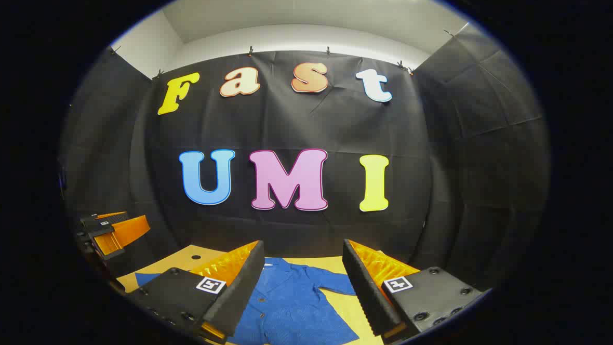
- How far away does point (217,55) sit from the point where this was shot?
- ~75.1 centimeters
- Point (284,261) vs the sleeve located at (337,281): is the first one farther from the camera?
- yes
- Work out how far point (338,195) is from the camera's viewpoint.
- ~74.6 centimeters
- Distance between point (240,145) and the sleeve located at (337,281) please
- ~80.8 centimeters
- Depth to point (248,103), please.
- ~74.9 centimeters
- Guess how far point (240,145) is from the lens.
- ~73.7 centimeters
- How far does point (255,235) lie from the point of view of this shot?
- ~73.5 centimeters
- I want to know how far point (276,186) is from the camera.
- ~72.8 centimeters
